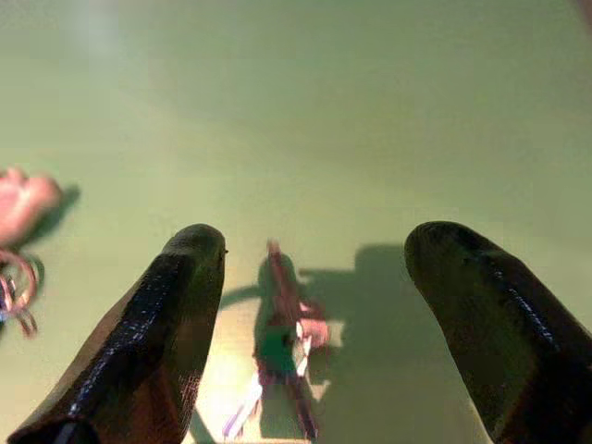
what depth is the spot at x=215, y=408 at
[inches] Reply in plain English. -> Estimated at 5.2 inches.
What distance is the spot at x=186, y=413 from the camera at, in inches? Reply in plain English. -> 2.9 inches from the camera.
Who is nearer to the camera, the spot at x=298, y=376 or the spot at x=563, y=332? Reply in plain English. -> the spot at x=563, y=332
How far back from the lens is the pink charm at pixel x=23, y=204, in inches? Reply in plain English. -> 6.5 inches, roughly.
